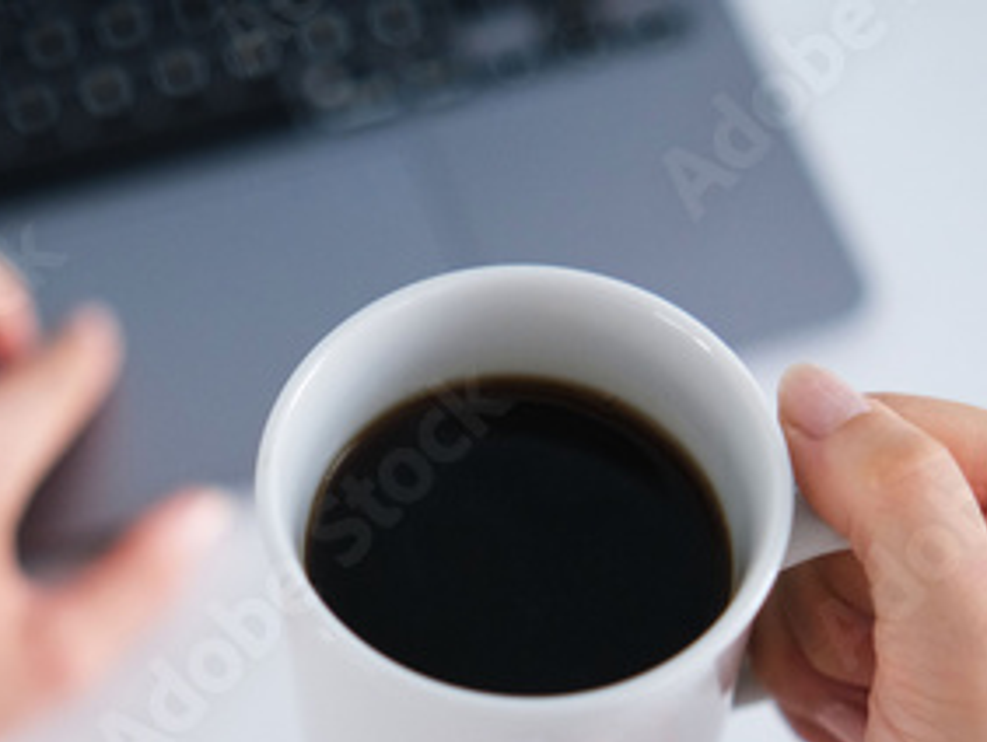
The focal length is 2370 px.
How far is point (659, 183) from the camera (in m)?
0.53
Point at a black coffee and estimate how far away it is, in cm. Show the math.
Pixel: (519, 537)
Endpoints: (309, 519), (729, 558)
Span in pixels = sqrt((729 - 309)**2 + (558 - 519)**2) = 422 px
Actual span ~ 7.3 cm
Distance from the camera = focal length * actual span / span in pixels = 2370 * 7.3 / 422 = 41.0 cm
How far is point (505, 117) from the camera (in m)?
0.54
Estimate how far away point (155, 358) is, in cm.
51.6
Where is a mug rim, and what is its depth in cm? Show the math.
Pixel: (575, 698)
Endpoints: (260, 446), (785, 544)
Span in pixels = sqrt((785 - 260)**2 + (544 - 446)**2) = 534 px
Actual span ~ 8.1 cm
Distance from the camera = focal length * actual span / span in pixels = 2370 * 8.1 / 534 = 35.9 cm
